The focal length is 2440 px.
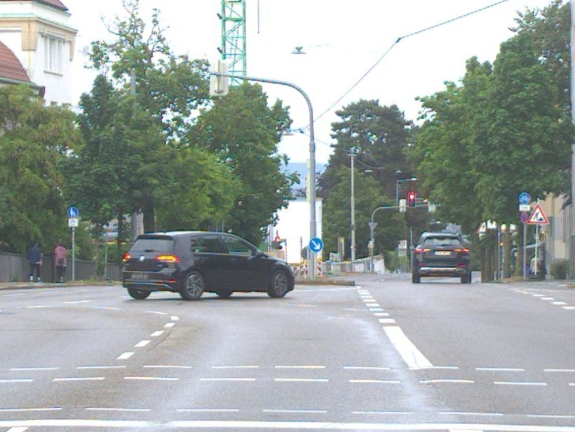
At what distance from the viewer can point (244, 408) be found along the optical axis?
1943cm

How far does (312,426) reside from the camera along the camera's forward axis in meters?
18.1

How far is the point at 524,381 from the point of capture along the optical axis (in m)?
23.8

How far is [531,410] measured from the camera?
1987 centimetres

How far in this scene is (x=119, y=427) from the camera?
17.9m
